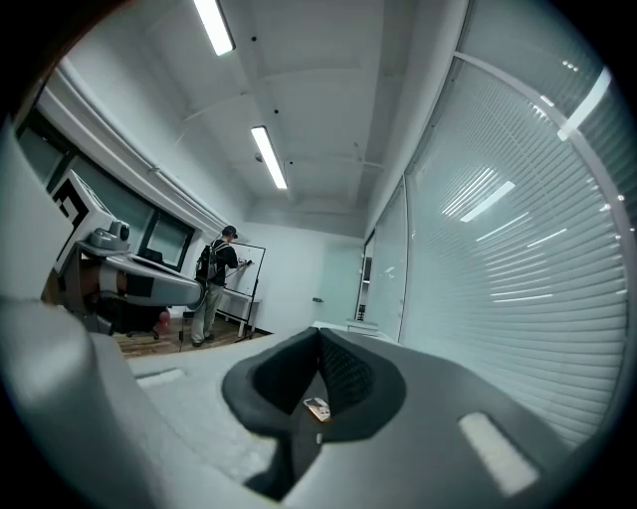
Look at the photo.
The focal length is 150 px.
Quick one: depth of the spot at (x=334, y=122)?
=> The depth of the spot at (x=334, y=122) is 1.88 meters.
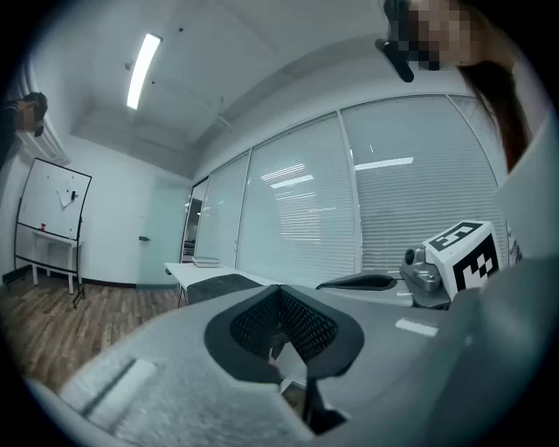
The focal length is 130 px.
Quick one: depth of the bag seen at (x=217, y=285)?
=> The depth of the bag seen at (x=217, y=285) is 0.52 meters.
